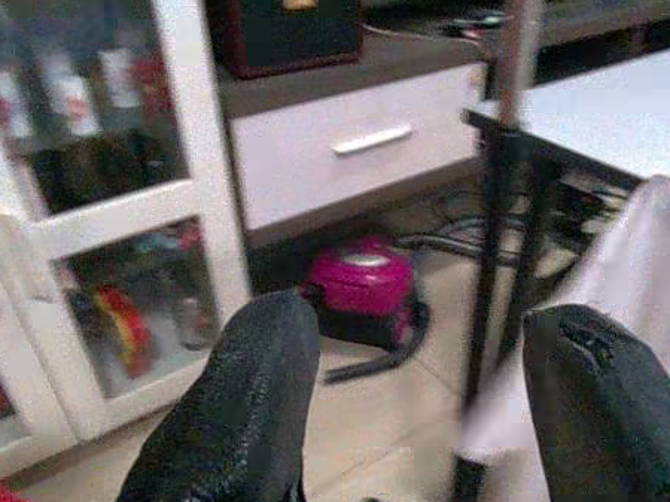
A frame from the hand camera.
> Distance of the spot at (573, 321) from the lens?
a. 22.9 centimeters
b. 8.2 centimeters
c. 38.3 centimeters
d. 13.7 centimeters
b
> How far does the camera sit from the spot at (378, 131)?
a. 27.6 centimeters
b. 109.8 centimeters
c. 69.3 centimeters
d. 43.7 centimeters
b
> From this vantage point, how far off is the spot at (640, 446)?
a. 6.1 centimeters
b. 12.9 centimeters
a
